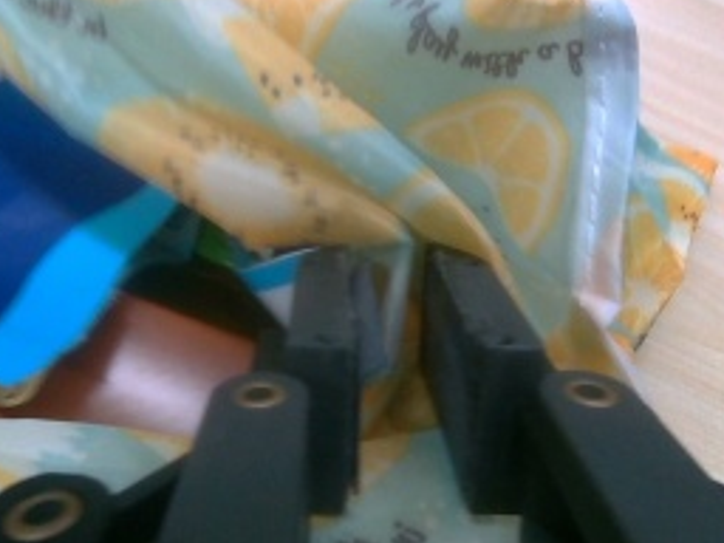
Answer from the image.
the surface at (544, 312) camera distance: 0.12 m
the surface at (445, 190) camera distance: 0.10 m
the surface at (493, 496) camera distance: 0.08 m
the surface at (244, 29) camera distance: 0.10 m
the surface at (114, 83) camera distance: 0.12 m
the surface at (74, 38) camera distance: 0.12 m
